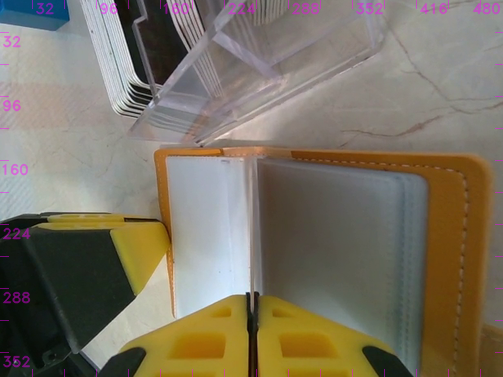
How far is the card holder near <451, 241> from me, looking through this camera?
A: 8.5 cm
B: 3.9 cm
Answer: A: 8.5 cm
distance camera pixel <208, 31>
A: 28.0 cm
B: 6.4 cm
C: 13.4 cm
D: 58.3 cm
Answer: B: 6.4 cm
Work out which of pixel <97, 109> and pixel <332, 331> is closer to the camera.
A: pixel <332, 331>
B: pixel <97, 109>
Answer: A: pixel <332, 331>
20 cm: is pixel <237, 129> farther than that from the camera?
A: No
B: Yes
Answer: A: No
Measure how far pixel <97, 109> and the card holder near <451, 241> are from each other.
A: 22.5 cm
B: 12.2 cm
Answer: A: 22.5 cm
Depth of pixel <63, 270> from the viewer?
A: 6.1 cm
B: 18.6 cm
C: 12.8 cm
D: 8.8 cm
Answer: C: 12.8 cm
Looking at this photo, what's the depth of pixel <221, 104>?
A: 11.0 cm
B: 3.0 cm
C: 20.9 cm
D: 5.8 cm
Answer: A: 11.0 cm
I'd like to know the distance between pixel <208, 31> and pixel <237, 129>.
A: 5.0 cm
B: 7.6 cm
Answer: B: 7.6 cm
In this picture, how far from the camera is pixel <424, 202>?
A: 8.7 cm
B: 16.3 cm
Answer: A: 8.7 cm
